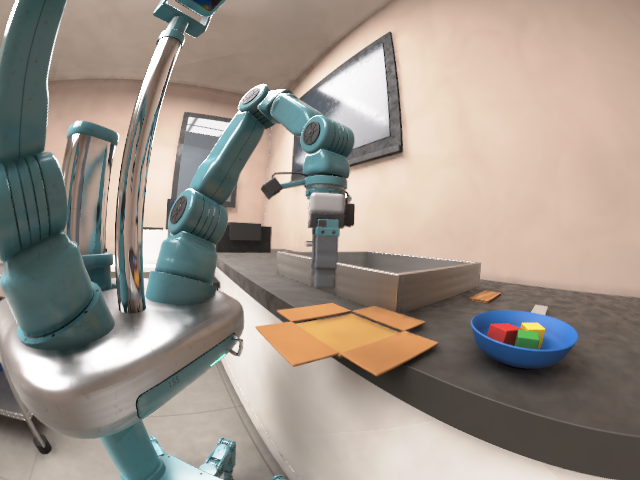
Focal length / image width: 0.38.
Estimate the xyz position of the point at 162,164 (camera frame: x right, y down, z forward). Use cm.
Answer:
(-190.3, -91.2, 244.8)

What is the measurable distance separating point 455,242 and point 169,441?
175.0 centimetres

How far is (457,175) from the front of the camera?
1.057 meters

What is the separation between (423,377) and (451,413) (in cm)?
6.2

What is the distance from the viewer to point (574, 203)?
578mm

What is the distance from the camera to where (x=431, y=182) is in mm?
1191

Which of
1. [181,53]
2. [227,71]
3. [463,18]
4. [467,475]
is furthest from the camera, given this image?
[227,71]

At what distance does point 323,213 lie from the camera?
0.343m

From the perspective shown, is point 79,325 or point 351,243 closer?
point 79,325

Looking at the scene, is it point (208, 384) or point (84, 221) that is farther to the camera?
point (208, 384)

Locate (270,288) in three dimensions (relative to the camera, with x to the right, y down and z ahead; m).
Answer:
(-0.148, 0.145, 0.714)

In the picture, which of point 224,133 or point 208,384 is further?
point 208,384

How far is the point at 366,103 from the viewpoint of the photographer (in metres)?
1.561

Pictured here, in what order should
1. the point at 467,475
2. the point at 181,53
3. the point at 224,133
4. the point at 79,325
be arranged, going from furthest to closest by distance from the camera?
the point at 181,53, the point at 224,133, the point at 467,475, the point at 79,325

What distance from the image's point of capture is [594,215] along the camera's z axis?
50.2 cm

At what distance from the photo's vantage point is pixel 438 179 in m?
1.153

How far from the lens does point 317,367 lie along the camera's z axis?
529 millimetres

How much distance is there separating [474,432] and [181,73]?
11.830 ft

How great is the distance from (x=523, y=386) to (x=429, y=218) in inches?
44.03

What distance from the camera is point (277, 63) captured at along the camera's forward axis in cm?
228.1

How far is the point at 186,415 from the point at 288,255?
1.139 meters

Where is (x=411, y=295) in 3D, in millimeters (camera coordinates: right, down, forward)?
(205, 124, 515)

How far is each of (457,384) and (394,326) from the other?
0.185m
